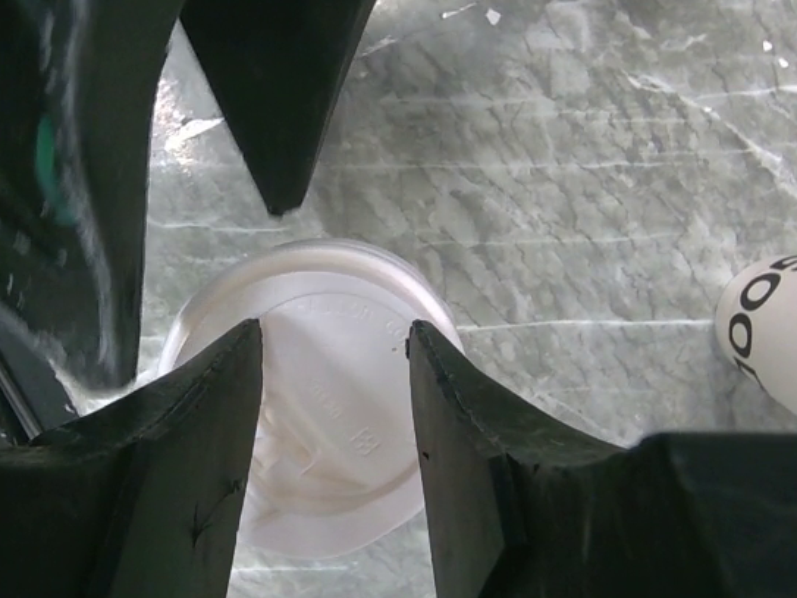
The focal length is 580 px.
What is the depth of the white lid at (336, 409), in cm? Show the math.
True size ≈ 8.2 cm
Edge pixels: (259, 254), (396, 528)
Apparent size = √((396 − 259)² + (528 − 254)²) = 306 px
Distance = focal length × true size ÷ apparent size = 580 × 8.2 ÷ 306 = 15.5 cm
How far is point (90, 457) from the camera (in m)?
0.062
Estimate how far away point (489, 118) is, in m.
0.257
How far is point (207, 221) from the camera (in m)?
0.266
